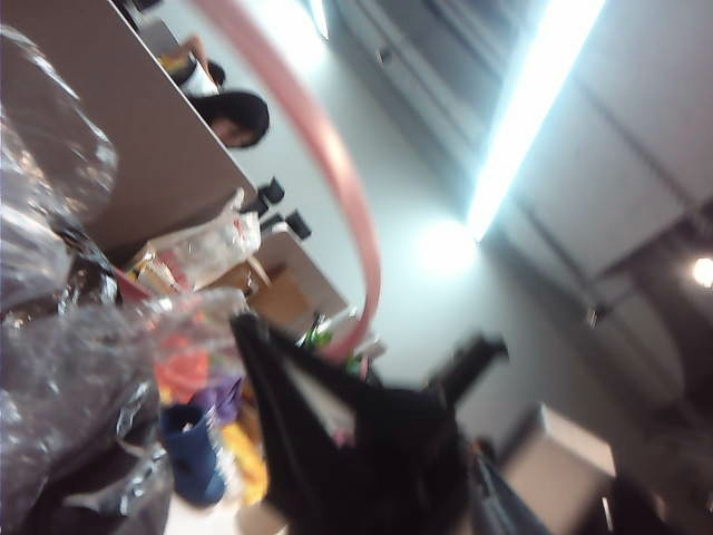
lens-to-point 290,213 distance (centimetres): 493
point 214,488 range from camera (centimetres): 79
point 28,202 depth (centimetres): 20
